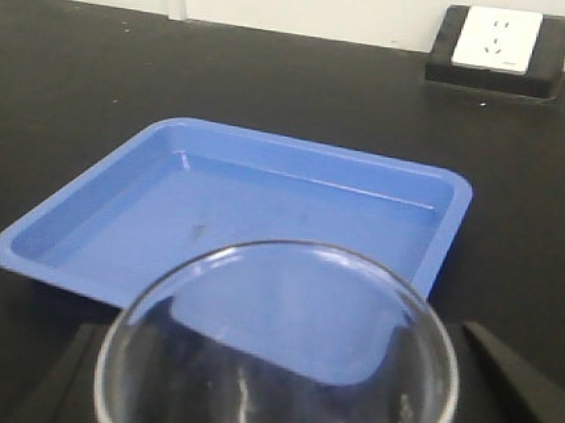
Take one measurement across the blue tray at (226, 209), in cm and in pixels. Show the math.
Actual size ~ 36.9 cm
Edges: (21, 217), (468, 201)
Size in pixels = sqrt((468 - 21)**2 + (217 - 201)**2) = 447 px
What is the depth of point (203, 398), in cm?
12.3
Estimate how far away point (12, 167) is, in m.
0.668
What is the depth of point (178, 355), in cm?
11.8
